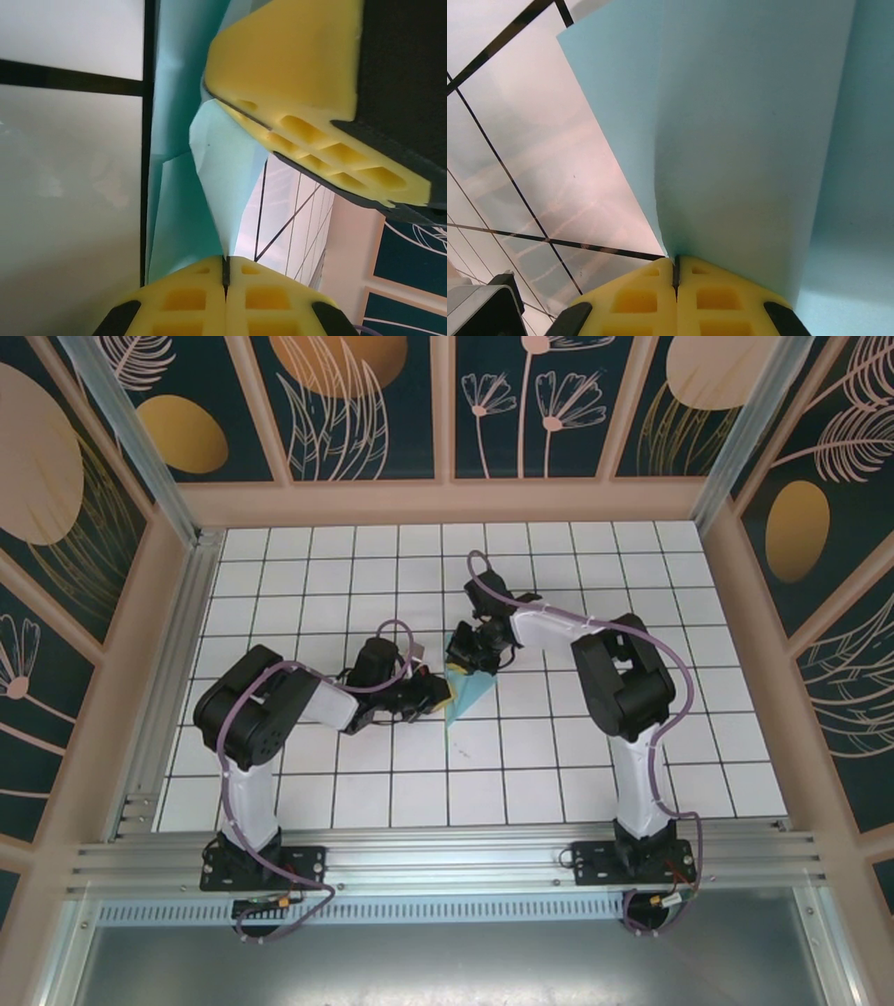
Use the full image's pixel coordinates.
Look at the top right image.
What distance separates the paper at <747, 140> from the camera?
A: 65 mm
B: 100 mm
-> A
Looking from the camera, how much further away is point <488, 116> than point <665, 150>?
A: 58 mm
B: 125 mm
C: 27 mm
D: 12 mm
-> A
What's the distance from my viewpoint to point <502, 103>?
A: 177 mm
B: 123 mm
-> B
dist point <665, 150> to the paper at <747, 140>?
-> 24 mm
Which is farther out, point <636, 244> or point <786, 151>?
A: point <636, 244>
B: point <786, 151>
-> A
